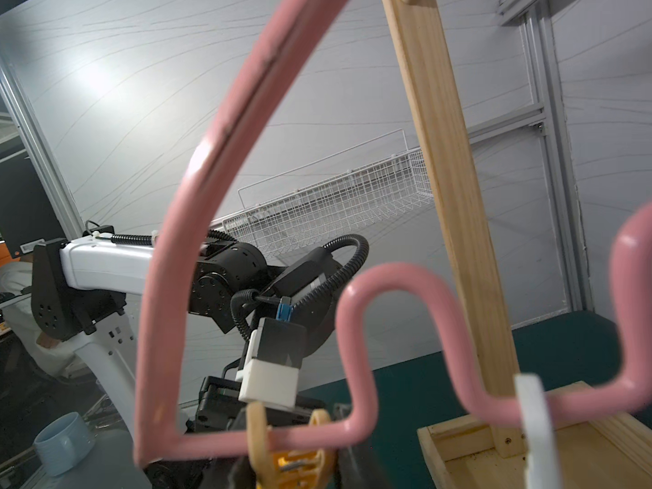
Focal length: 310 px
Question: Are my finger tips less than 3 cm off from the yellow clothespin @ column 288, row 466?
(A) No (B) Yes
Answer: B

